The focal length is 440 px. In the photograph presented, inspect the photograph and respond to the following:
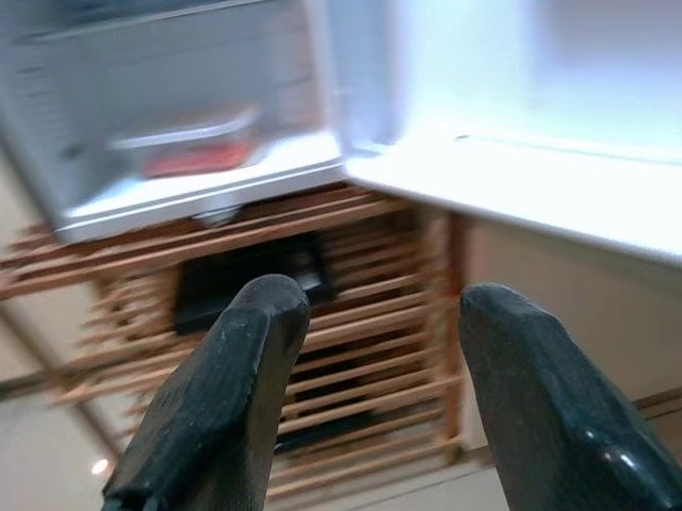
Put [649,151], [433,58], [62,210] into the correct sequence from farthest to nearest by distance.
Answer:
[62,210]
[433,58]
[649,151]

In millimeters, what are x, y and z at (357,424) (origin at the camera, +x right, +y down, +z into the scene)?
(26, 343, 877)

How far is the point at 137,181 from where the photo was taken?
22.24 inches

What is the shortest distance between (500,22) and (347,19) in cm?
12.3

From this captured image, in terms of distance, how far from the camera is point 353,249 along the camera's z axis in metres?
0.80

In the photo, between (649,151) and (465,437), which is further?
(465,437)

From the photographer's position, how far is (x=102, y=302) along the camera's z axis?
756 mm

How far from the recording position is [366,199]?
0.52m

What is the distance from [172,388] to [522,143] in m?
0.35

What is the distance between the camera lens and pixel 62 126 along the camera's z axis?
52.8cm

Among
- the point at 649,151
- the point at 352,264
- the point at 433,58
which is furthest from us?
the point at 352,264

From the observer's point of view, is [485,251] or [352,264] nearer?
[485,251]

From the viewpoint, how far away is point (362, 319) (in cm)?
64.4

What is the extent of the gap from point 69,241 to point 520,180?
0.51 m

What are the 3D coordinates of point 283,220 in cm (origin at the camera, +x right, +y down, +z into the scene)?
(-7.3, -4.1, 52.0)

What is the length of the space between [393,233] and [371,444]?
439 mm

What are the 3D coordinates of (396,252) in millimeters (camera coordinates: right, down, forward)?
(93, -4, 778)

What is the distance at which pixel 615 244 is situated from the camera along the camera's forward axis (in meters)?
0.28

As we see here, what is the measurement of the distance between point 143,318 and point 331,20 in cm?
57.9

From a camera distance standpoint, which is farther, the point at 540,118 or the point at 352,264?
the point at 352,264

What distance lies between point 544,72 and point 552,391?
1.047 feet

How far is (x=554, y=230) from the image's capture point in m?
0.31

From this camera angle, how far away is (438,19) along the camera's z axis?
35.4cm
